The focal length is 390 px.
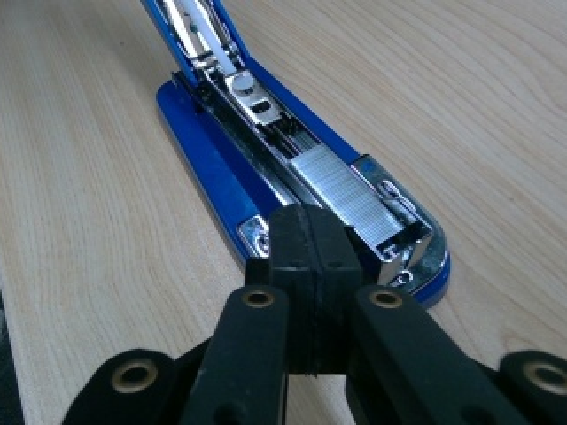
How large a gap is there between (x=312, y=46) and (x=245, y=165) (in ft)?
0.310

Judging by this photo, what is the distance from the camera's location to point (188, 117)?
0.153 meters

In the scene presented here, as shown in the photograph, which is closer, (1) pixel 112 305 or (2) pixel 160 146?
(1) pixel 112 305

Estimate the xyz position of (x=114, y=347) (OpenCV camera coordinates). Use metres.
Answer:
(-0.052, 0.042, 0.116)

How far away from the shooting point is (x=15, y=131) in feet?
0.549

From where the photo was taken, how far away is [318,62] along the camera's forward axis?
186 millimetres

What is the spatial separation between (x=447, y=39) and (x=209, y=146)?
0.132 m

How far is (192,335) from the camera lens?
118 mm

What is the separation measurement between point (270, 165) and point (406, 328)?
2.99 inches

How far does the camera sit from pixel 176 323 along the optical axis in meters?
0.120

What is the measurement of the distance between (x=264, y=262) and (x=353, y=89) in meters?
0.118

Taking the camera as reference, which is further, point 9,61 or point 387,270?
point 9,61

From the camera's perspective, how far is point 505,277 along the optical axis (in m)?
0.126

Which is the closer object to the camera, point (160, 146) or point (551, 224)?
point (551, 224)

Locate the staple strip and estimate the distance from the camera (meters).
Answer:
(348, 193), 0.103 meters

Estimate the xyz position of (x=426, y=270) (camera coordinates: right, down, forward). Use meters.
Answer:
(0.041, 0.017, 0.112)

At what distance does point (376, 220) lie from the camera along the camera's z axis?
0.358 feet

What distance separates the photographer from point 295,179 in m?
0.112
